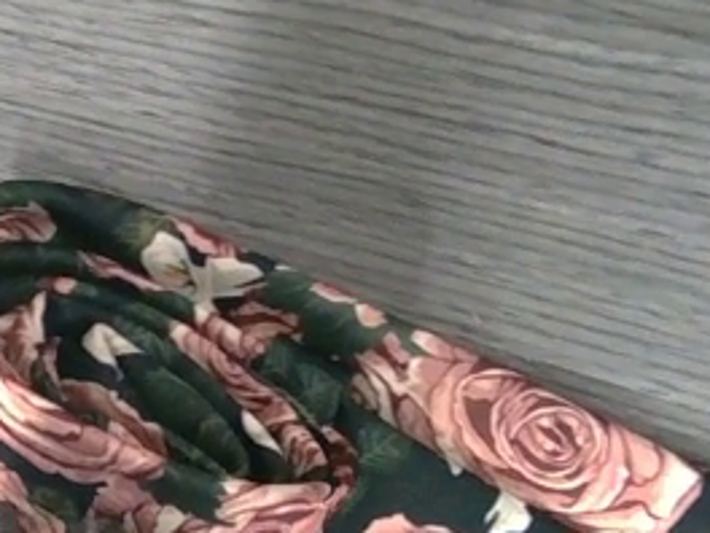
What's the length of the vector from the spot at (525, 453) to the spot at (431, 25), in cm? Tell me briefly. Close to 5.7 cm.
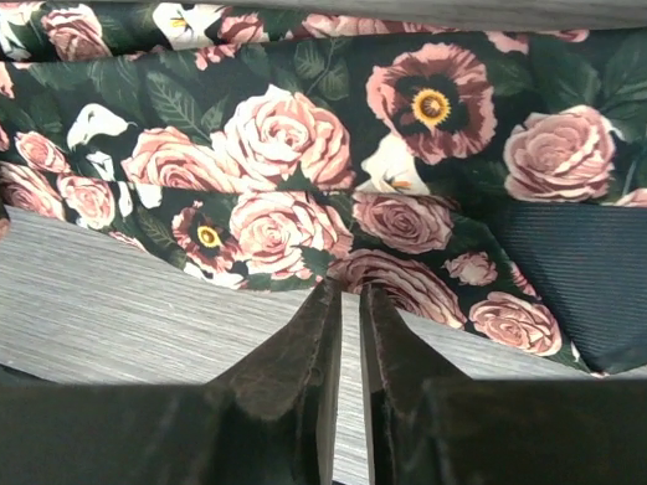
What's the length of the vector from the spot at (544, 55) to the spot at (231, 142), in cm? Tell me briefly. Close to 6.8 cm.
